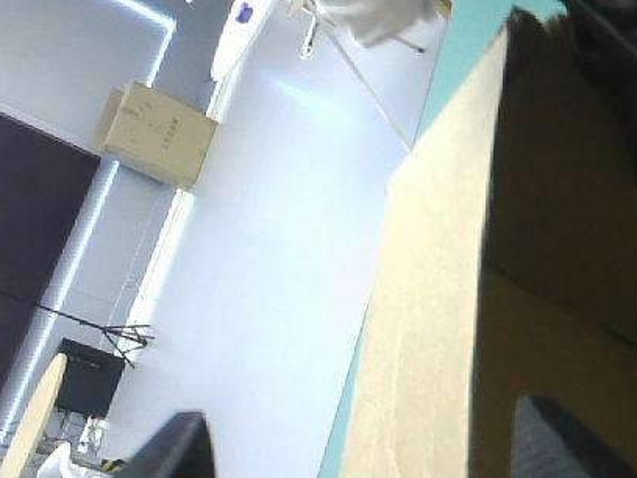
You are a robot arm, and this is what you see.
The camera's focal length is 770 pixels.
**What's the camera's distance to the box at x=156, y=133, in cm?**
625 cm

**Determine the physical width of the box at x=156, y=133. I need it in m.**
0.85 m

